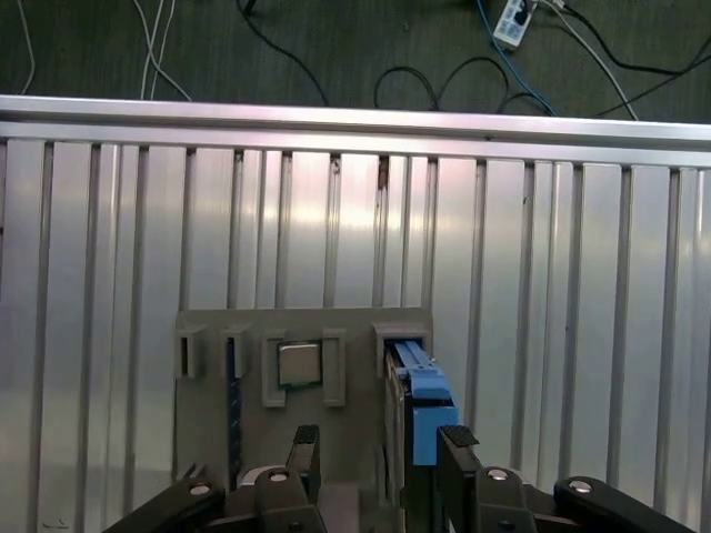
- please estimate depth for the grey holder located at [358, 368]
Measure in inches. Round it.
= 14
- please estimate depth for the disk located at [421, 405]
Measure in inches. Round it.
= 8
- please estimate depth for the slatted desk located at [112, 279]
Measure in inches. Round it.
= 14
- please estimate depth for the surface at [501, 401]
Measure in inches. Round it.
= 14
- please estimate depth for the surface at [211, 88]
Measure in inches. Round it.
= 48
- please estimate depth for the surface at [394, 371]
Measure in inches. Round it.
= 10
